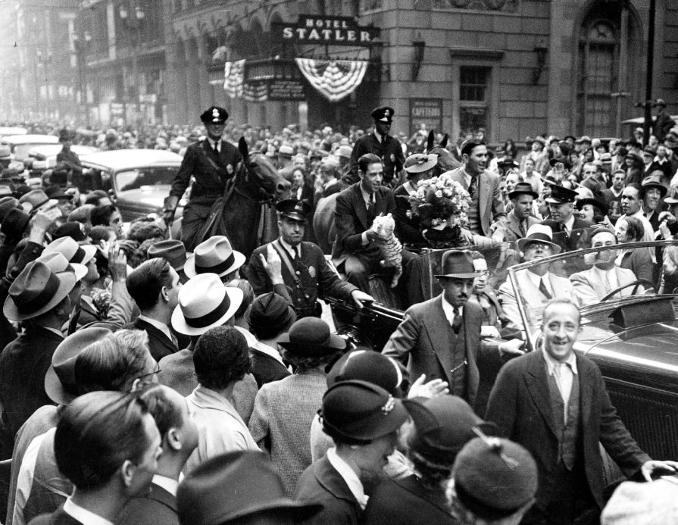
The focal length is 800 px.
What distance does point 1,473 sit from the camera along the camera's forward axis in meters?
4.50

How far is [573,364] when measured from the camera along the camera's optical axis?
163 inches

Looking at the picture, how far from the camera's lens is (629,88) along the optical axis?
88.8ft

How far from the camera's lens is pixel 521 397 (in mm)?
4129

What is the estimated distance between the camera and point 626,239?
7711 mm

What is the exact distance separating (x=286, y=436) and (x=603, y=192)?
959cm

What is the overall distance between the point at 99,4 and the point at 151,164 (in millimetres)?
51159

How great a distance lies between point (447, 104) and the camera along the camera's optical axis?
2506 cm

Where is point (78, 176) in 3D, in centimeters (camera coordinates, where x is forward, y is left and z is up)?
(1644, 533, 177)

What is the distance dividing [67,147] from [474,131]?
12818mm

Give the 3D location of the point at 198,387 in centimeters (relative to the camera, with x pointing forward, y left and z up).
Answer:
(362, 63, -56)

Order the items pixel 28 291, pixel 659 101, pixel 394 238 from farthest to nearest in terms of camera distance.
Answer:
pixel 659 101
pixel 394 238
pixel 28 291

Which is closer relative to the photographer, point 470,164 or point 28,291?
point 28,291

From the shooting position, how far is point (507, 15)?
2528cm

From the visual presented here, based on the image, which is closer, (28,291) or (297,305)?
(28,291)

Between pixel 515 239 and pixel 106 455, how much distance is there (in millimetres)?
6656

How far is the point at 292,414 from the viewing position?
3.81 meters

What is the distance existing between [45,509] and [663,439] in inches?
127

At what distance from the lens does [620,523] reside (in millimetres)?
2096

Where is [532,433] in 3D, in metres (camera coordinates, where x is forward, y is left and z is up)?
(4.12, -0.99, -0.88)

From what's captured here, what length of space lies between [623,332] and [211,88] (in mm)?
39657

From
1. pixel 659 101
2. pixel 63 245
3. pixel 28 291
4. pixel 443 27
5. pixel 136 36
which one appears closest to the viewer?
pixel 28 291
